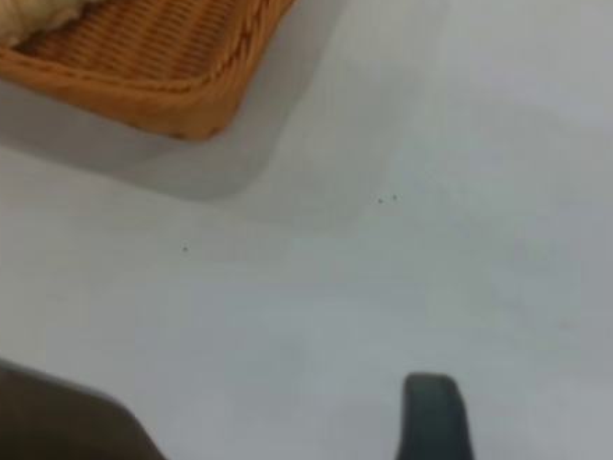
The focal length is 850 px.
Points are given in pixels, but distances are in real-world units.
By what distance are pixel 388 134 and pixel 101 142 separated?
0.165 m

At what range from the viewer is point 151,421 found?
16.55 inches

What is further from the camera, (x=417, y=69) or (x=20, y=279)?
(x=417, y=69)

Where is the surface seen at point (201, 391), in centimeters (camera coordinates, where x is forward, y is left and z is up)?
(42.7, 5.3, -8.1)

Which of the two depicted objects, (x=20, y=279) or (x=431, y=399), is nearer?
(x=431, y=399)

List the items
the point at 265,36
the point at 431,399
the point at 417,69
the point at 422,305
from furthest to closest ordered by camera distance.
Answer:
1. the point at 417,69
2. the point at 422,305
3. the point at 265,36
4. the point at 431,399

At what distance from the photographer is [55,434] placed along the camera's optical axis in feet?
4.175

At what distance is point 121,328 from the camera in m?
0.440

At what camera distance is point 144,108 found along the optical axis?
15.47 inches

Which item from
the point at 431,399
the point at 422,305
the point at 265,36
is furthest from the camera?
the point at 422,305

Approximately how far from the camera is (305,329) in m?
0.440

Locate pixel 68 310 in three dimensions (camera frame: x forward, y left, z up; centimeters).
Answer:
(44.4, 12.4, -4.2)

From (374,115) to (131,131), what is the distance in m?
0.141

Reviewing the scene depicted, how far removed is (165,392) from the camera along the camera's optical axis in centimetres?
42.6

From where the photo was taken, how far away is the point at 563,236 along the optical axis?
46.3cm

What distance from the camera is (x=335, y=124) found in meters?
0.492

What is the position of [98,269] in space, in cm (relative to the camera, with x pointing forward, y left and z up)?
(45.3, 11.1, -2.1)

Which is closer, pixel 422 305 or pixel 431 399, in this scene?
pixel 431 399

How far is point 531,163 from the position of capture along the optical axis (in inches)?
18.96

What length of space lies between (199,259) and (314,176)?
8.0 centimetres

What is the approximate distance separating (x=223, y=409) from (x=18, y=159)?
0.186 m

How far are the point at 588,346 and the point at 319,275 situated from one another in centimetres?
14.3

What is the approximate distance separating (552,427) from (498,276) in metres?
0.081
